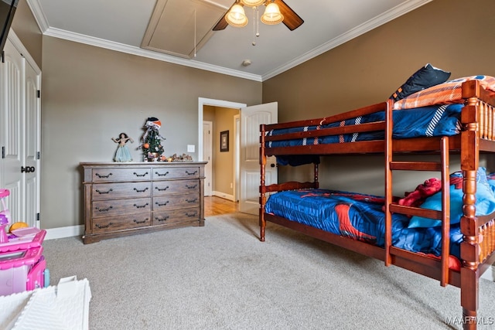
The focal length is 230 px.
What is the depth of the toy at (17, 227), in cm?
133.3
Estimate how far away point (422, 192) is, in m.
1.603
